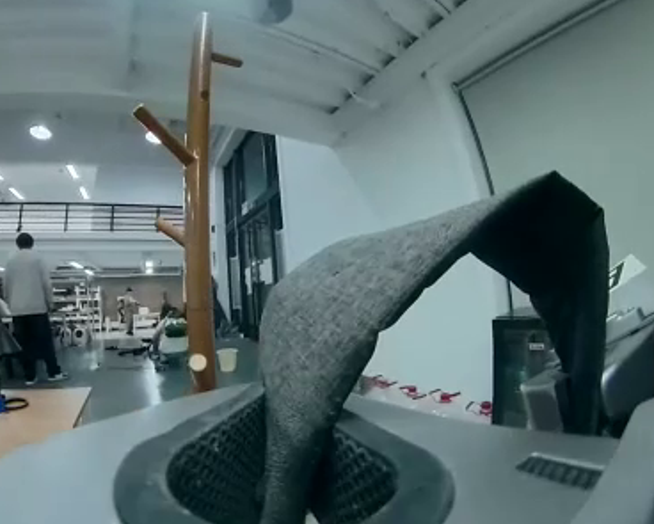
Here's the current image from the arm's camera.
Guess how far the pole @ 198,215 is from the lens. (Unit: meters) Roughly is fine. The depth is 0.3m.
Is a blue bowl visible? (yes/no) No.
Tell me how far into the scene point 398,377 sits, measured from the camera. (Unit: meters) Roughly is fine. Around 2.1m.
